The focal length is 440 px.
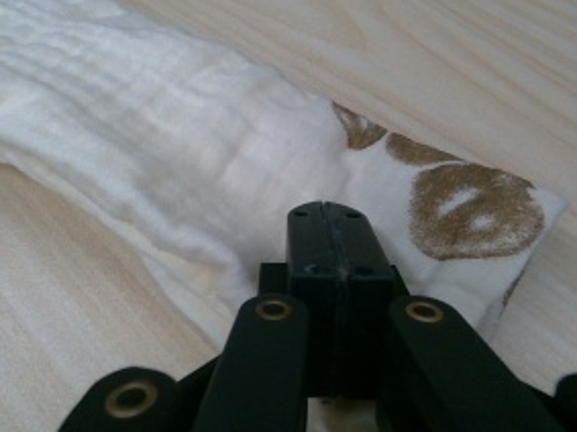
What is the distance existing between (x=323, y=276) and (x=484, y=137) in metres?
0.085

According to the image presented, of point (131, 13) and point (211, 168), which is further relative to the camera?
point (131, 13)

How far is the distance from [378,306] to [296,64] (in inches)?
3.76

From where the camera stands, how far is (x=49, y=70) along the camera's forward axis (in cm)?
13.1

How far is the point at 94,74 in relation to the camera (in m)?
0.129

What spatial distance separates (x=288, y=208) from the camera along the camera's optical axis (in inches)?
4.00

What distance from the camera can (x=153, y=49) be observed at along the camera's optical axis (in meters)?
0.133

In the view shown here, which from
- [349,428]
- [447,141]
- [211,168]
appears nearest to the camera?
[349,428]

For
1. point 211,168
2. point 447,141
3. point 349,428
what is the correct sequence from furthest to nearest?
point 447,141 → point 211,168 → point 349,428

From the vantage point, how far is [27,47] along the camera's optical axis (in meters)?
0.139

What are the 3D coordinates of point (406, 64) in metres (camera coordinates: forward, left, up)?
(0.144, -0.038, 0.049)

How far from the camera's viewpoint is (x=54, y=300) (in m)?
0.114

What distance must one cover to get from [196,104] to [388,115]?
2.28 inches

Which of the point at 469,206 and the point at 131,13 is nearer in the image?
the point at 469,206

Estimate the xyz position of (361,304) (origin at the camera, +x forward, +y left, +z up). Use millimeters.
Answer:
(75, -12, -15)

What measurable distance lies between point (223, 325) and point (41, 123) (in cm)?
7.3

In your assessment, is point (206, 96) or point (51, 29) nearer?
point (206, 96)

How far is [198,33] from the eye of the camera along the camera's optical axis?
0.487 ft

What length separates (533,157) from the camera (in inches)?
5.10

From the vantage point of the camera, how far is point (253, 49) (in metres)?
0.147

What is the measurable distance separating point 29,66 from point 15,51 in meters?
0.011

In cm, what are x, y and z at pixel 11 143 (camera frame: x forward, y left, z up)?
(11.4, 7.3, 1.9)

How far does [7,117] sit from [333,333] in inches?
4.05
